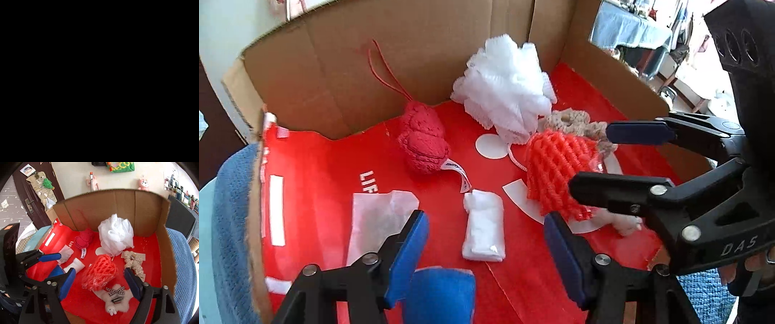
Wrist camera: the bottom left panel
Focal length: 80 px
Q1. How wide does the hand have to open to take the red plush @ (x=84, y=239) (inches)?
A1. 1.7 in

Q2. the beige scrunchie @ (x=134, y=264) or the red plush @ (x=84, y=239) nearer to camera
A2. the beige scrunchie

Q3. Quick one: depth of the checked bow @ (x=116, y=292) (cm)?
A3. 12.6 cm

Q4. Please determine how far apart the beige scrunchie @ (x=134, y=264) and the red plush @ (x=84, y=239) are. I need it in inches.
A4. 5.7 in

